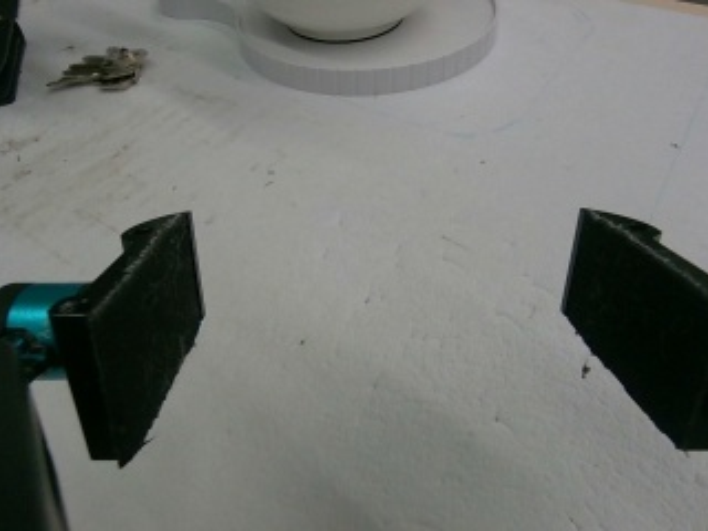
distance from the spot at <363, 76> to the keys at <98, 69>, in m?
0.173
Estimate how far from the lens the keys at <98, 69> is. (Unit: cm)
29.8
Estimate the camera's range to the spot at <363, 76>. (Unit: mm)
259
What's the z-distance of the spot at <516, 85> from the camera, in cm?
26.7
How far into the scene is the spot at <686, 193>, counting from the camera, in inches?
8.0
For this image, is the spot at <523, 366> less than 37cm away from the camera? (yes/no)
yes
